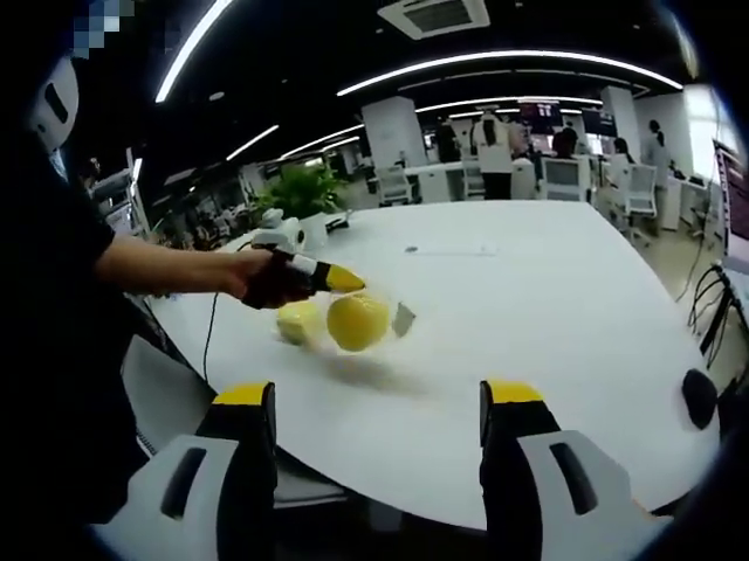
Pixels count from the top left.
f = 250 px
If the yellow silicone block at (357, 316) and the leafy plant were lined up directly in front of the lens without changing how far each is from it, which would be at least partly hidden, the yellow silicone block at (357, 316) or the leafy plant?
the leafy plant
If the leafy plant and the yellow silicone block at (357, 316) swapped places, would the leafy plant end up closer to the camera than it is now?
yes
